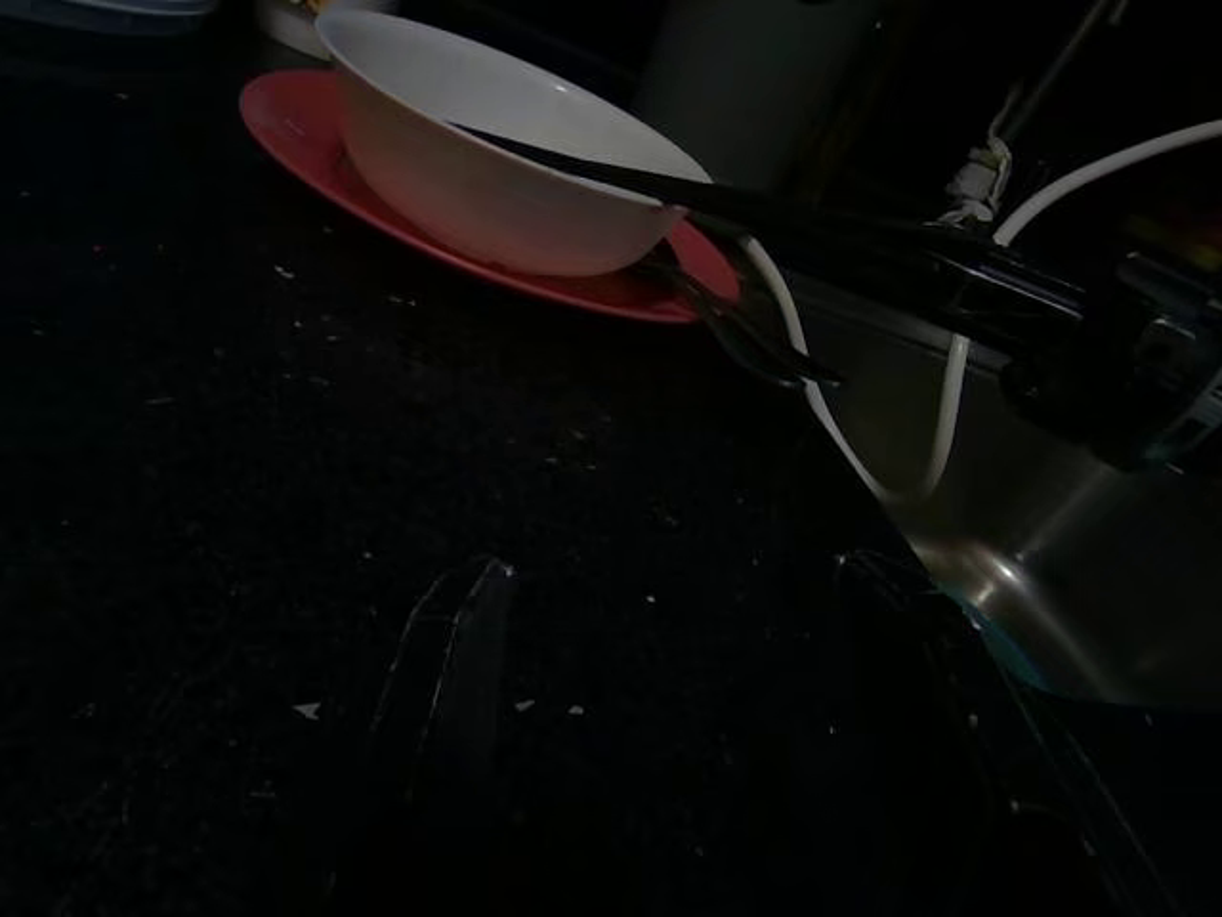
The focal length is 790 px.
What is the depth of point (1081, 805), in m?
0.066
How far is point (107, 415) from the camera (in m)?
0.161
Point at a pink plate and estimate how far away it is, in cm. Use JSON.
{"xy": [291, 106], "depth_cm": 30.1}
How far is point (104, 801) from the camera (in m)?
0.107
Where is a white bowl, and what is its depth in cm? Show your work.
Position in the image: (482, 211)
Edges: (340, 79), (659, 239)
Size in pixels = sqrt((659 - 340)^2 + (239 - 79)^2) = 357 px
True size: about 11.9 cm
Depth = focal length * true size / size in pixels = 790 * 11.9 / 357 = 26.3 cm
